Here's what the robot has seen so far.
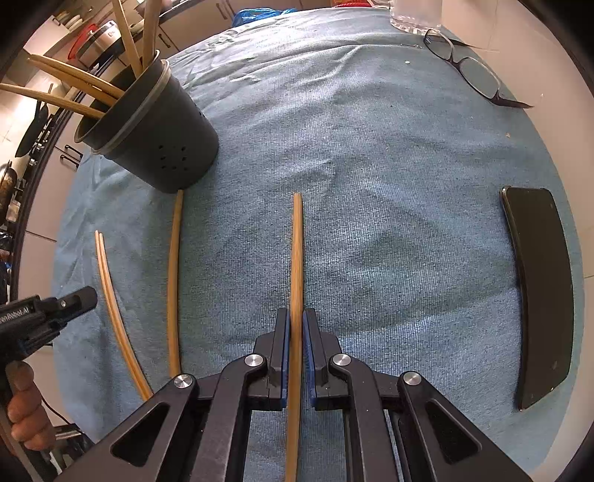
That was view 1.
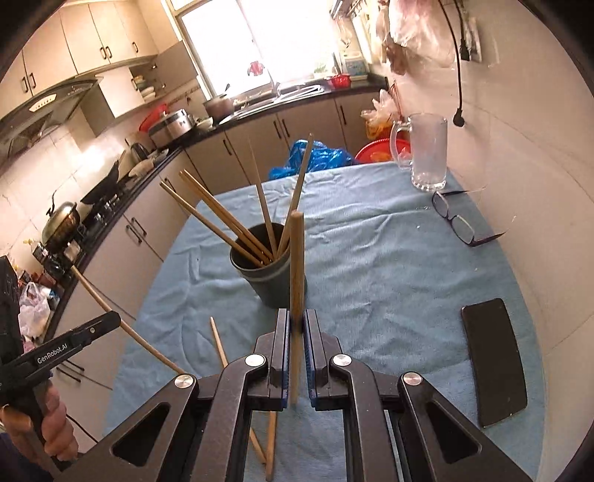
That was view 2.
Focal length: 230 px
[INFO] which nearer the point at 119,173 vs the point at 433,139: The point at 433,139.
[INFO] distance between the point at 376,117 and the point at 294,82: 97.4 centimeters.
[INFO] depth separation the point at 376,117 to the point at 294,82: 51.6 centimeters.
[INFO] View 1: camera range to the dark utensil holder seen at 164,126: 11.0 centimeters.
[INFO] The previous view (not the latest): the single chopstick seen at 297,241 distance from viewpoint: 13.4 centimeters.
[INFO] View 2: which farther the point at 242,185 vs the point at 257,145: The point at 242,185.
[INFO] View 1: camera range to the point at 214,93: 19.4 centimeters.
